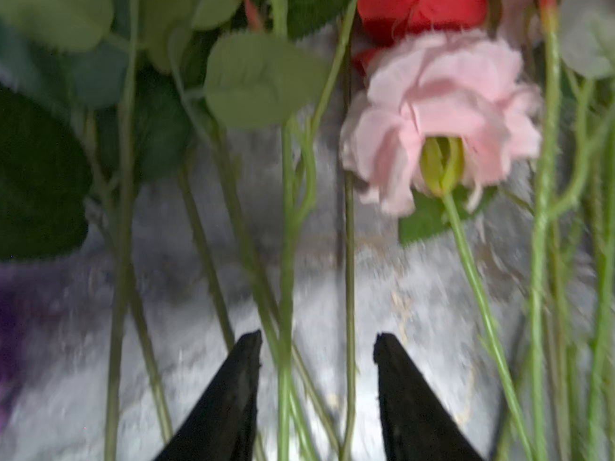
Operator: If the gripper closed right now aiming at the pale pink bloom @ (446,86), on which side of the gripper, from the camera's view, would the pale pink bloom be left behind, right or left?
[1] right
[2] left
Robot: [1]
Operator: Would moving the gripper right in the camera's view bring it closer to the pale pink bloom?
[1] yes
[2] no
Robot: [1]
